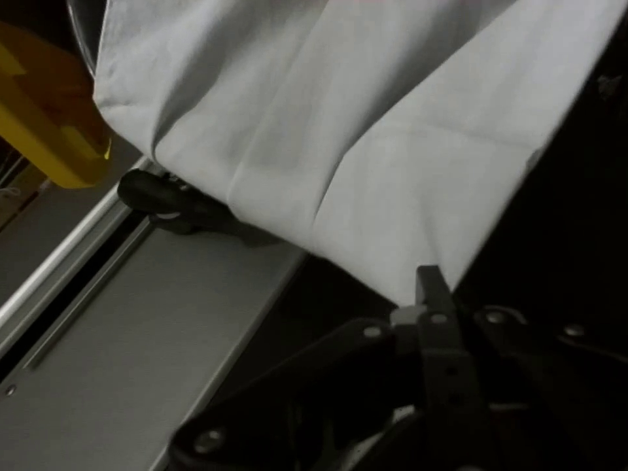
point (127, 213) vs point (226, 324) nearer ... point (226, 324)
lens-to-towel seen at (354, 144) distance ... 0.23 m
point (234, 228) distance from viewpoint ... 0.91 m
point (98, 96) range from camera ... 0.28 m
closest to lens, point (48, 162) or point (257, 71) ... point (257, 71)
